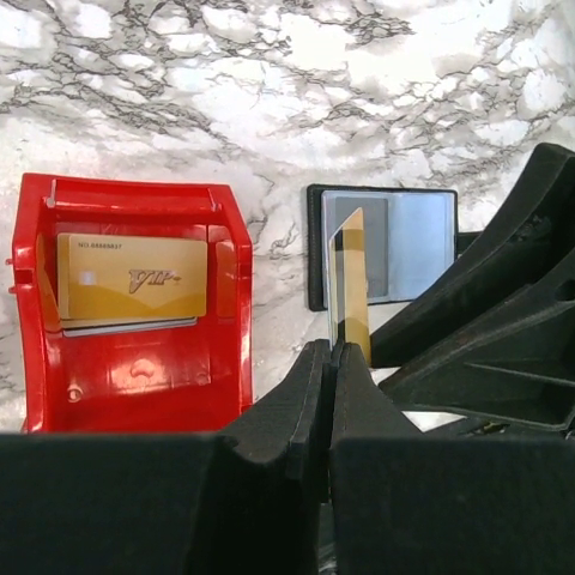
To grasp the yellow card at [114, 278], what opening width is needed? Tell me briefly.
I'd estimate 5.7 centimeters.
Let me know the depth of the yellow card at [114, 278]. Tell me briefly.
Roughly 30.8 centimeters from the viewpoint.
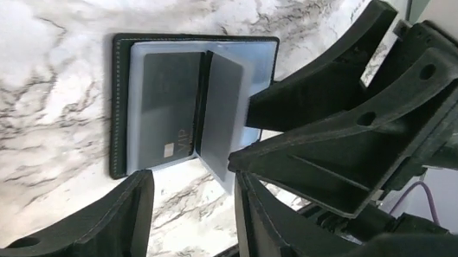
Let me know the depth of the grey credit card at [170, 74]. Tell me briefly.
Roughly 23.4 centimeters from the viewpoint.
